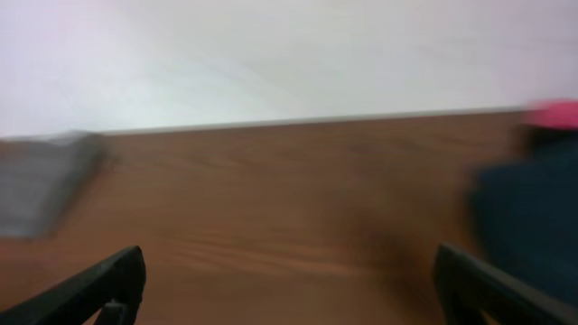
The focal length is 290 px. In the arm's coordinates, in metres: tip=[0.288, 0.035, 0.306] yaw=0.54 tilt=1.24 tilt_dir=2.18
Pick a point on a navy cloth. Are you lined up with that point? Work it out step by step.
Navy cloth: at (525, 197)
Where the gripper would land, going straight down: below the picture
Offset right in the picture: about 0.274 m
Offset up in the picture: about 0.211 m
Picture right, in the arm's axes = (cos(yaw), sin(yaw)) = (cos(0.54), sin(0.54)) = (0.858, 0.514)
Picture up, in the arm's axes = (-sin(yaw), cos(yaw)) = (-0.514, 0.858)
Move = offset right * picture right + offset up * picture up = 0.274 * (0.858, 0.514) + 0.211 * (-0.514, 0.858) = (0.127, 0.322) m
Target = tip + move = (0.288, 0.035) + (0.127, 0.322) = (0.415, 0.357) m
Length of the move = sqrt(0.127^2 + 0.322^2) = 0.346 m
Lined up (within 0.02 m)? 0.346 >= 0.02, so no
